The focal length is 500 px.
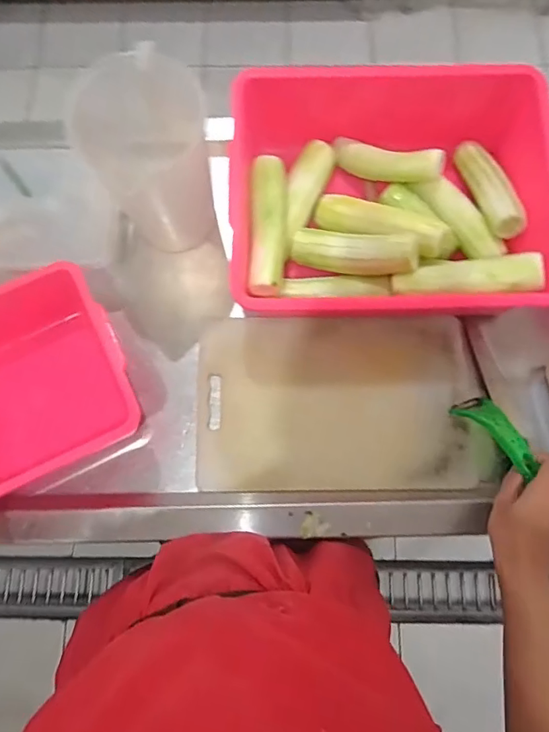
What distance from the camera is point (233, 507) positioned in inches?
24.77

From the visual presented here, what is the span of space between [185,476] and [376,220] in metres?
0.42

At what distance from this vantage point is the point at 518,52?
1.81m

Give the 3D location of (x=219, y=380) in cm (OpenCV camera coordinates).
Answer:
(-7.4, 2.0, 66.6)

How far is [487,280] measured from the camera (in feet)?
1.95

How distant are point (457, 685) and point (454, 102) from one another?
133.4 centimetres

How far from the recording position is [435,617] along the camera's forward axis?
1.37m

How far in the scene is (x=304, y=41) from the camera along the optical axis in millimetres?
1725

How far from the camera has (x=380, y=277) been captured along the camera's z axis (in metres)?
0.63

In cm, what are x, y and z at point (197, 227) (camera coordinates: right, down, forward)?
(-11.1, -19.9, 71.1)

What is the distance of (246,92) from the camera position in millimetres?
624

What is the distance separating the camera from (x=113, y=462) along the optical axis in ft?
2.15

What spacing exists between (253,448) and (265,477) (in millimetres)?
41

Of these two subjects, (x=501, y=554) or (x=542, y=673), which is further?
(x=501, y=554)

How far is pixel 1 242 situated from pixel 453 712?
4.735 ft

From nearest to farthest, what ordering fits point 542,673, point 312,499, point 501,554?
1. point 542,673
2. point 501,554
3. point 312,499

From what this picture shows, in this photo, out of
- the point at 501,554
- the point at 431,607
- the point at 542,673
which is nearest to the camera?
the point at 542,673

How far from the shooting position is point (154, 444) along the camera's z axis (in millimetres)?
654

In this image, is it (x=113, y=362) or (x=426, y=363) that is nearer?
(x=113, y=362)

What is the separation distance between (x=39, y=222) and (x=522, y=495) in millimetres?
696

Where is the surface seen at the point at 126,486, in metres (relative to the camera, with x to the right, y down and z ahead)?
(-0.191, 0.155, 0.644)

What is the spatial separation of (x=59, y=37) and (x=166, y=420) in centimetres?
185.2

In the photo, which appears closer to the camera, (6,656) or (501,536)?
(501,536)
